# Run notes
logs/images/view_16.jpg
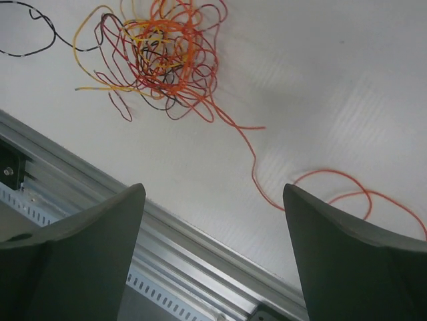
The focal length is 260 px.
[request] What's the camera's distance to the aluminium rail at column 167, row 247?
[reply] 36.8 centimeters.
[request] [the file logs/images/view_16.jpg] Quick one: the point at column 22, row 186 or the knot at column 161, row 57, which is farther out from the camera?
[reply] The point at column 22, row 186.
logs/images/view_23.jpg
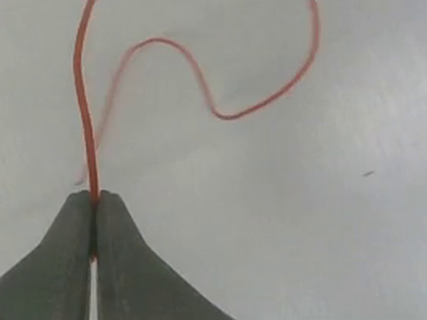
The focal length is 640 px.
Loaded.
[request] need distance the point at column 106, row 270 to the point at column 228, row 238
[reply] 27.7 centimeters.
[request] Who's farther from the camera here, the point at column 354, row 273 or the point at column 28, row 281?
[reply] The point at column 354, row 273.
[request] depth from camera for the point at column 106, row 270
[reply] 9.8 centimeters.
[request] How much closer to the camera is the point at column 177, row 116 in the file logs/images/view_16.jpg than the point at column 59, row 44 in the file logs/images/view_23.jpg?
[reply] 6.6 centimeters.
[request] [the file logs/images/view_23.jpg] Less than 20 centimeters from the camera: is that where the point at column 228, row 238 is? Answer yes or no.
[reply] No.
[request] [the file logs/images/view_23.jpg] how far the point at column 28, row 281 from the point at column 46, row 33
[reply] 30.8 centimeters.
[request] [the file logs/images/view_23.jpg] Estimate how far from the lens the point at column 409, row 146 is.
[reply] 35.7 centimeters.
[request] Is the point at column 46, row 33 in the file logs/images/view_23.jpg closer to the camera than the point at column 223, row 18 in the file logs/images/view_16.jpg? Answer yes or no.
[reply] No.
